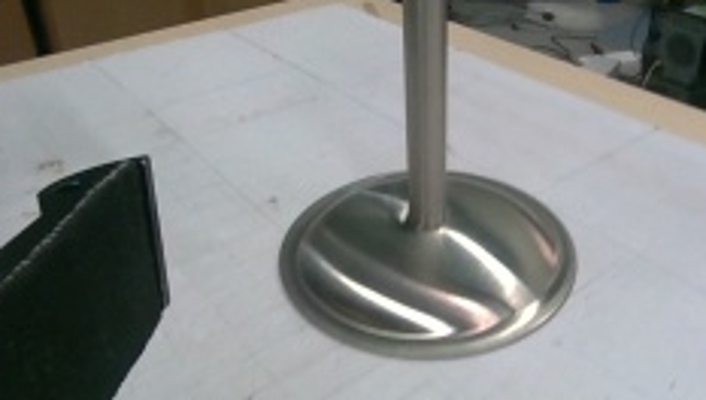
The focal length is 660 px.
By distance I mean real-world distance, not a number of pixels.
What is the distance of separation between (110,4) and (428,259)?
180.9 cm

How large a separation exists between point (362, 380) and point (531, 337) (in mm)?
75

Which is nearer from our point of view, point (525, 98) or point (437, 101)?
point (437, 101)

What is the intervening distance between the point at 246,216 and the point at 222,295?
0.210 ft

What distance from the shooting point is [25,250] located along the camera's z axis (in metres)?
0.066

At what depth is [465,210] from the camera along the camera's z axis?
13.55 inches

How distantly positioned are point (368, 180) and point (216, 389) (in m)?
0.158

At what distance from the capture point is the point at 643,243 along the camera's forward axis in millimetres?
328

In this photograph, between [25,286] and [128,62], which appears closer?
[25,286]

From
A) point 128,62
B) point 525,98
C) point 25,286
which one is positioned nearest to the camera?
point 25,286

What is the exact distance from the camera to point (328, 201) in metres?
0.375

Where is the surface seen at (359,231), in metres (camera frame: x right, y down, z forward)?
(0.004, 0.016, 0.340)

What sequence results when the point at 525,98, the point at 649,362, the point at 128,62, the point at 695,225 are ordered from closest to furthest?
the point at 649,362 → the point at 695,225 → the point at 525,98 → the point at 128,62

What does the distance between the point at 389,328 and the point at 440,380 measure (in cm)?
3.1

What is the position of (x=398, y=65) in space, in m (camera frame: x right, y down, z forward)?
(0.039, -0.114, 0.549)

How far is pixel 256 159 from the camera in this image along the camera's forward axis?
1.399 feet

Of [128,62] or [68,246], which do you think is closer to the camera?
[68,246]

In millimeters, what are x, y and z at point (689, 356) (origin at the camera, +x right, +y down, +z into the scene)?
(139, 65, 266)

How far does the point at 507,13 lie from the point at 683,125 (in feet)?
7.775

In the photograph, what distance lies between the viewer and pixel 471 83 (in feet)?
1.669

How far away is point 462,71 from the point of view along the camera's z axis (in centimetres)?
52.9

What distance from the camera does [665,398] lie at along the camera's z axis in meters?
0.250

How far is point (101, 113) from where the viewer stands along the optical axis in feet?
1.639
